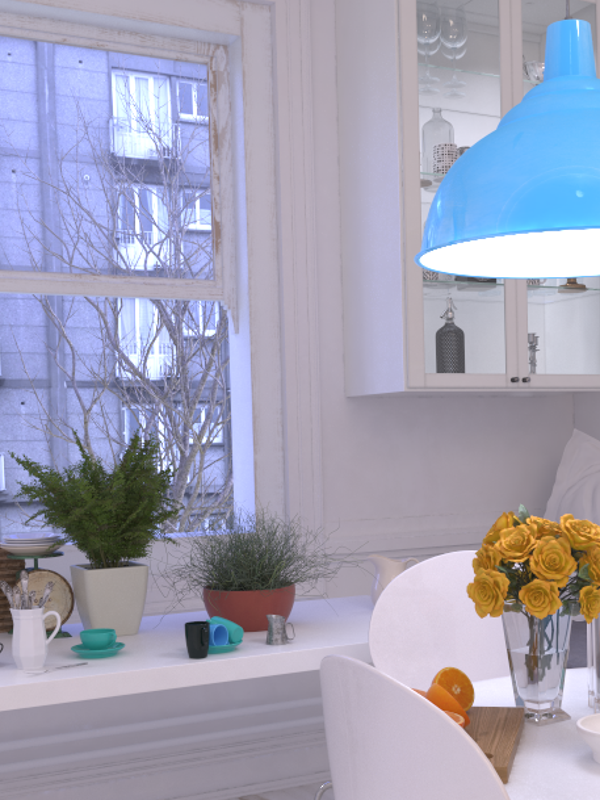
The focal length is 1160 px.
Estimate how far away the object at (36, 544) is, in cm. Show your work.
Endpoints: (0, 541), (63, 545)
Physical size: about 16.1 cm
Apparent size = sqrt((63 - 0)^2 + (545 - 541)^2) = 63 px
Distance = focal length * physical size / apparent size = 1160 * 16.1 / 63 = 296.4 cm
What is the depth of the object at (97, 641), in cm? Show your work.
Endpoints: (71, 648), (124, 644)
Physical size: about 12.3 cm
Apparent size = sqrt((124 - 71)^2 + (648 - 644)^2) = 53 px
Distance = focal length * physical size / apparent size = 1160 * 12.3 / 53 = 269.2 cm
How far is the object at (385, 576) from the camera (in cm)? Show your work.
Endpoints: (371, 601), (415, 558)
Physical size: about 17.1 cm
Apparent size = sqrt((415 - 371)^2 + (601 - 558)^2) = 62 px
Distance = focal length * physical size / apparent size = 1160 * 17.1 / 62 = 319.9 cm
